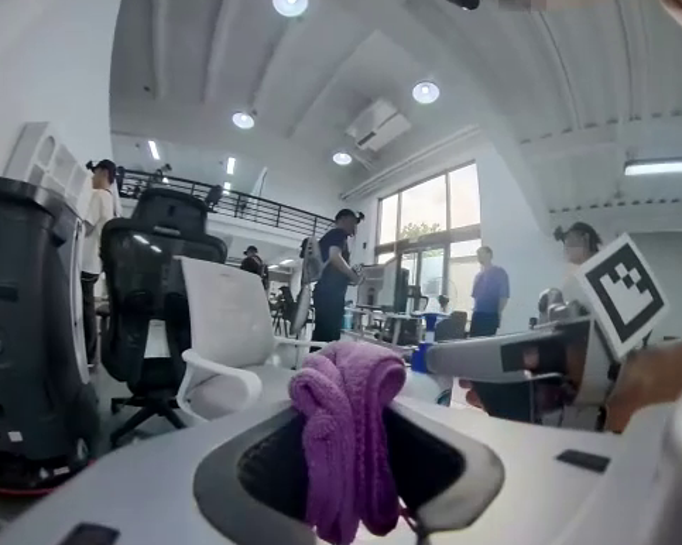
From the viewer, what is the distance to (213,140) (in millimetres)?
4963

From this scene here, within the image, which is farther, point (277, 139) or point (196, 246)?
point (277, 139)

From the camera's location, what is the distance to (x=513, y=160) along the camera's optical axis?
67.66 inches

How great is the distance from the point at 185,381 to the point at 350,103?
629.3cm

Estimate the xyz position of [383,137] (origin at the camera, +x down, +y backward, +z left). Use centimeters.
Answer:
(-346.3, -500.7, -107.1)

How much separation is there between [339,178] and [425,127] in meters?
3.137

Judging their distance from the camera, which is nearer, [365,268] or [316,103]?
[365,268]

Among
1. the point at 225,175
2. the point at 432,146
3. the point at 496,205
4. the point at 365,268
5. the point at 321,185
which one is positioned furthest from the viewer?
the point at 321,185

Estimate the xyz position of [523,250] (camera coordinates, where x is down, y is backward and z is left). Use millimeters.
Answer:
(-453, -3095, -3176)

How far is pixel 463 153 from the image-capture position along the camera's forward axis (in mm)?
4310

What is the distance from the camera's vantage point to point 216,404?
51.8 cm

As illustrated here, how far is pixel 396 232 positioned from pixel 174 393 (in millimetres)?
6083

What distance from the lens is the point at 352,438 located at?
6.9 cm

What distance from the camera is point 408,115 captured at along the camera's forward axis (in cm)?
441.5

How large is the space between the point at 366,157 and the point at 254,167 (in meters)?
3.283

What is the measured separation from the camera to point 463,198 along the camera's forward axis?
14.623 feet

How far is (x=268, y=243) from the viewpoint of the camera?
19.575ft

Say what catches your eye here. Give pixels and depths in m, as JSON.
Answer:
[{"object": "bunched purple cloth", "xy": [348, 428], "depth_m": 0.070}]
